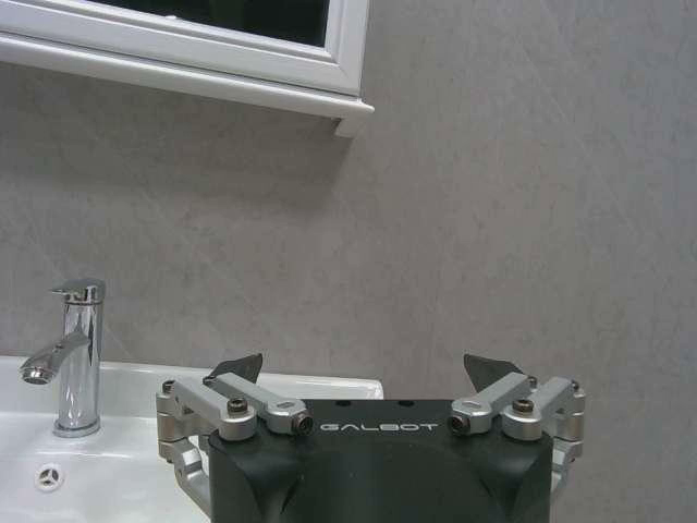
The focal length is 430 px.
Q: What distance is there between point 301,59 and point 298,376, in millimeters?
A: 439 mm.
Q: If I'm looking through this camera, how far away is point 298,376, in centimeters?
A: 64.6 cm.
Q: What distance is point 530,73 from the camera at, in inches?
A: 26.9 in.
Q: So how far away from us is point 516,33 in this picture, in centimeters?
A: 67.6 cm.
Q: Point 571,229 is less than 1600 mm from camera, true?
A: Yep.
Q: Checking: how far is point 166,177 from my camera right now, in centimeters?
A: 59.8 cm.
